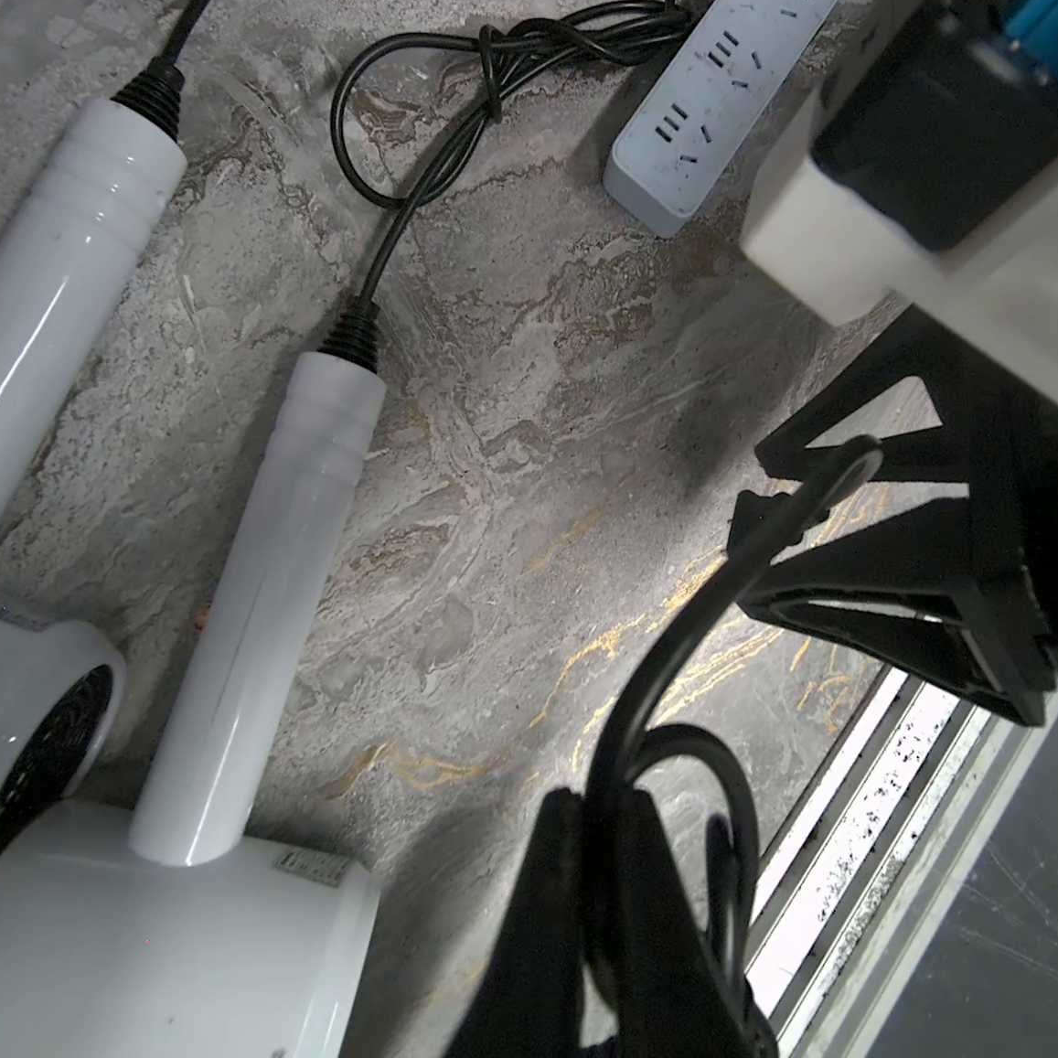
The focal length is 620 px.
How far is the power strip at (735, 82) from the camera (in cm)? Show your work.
Physical size ≈ 4.3 cm
Opposite edges: (682, 46), (767, 104)
Size in the image = √((767 − 682)² + (104 − 46)²) = 103 px
Depth = focal length × physical size / size in the image = 620 × 4.3 / 103 = 25.9 cm
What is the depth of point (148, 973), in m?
0.18
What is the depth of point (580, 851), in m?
0.08
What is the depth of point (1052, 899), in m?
0.30
